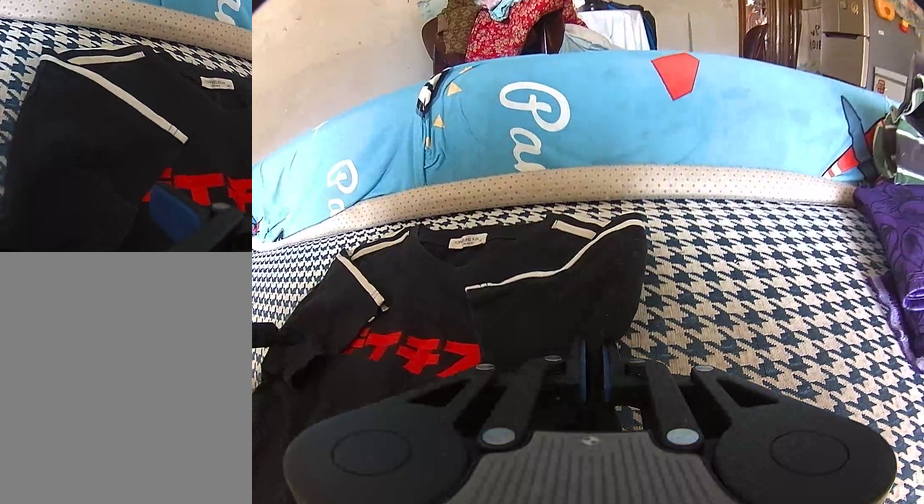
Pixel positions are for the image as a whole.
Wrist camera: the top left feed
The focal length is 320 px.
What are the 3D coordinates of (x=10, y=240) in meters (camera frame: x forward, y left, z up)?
(0.176, 0.067, -0.070)

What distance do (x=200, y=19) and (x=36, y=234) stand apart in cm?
31.7

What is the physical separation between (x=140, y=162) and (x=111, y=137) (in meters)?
0.030

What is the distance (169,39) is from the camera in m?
0.384

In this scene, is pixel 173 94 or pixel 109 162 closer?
pixel 109 162

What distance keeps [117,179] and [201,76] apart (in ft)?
0.541

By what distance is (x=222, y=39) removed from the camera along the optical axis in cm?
39.3

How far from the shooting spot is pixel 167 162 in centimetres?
26.1

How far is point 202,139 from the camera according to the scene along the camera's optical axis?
28.6 centimetres

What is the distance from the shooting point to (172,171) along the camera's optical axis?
0.854 feet

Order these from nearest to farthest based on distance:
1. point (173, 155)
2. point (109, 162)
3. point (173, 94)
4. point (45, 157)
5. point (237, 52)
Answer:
1. point (45, 157)
2. point (109, 162)
3. point (173, 155)
4. point (173, 94)
5. point (237, 52)

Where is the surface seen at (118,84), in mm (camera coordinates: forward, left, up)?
(294, 7, 38)

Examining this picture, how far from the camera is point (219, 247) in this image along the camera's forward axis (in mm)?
87

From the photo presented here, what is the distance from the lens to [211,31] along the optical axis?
15.22 inches

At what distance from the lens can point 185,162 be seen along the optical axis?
26.8 cm

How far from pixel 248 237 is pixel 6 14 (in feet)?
1.075

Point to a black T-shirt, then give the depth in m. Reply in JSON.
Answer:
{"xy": [94, 151], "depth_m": 0.234}

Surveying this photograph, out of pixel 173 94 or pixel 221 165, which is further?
pixel 173 94
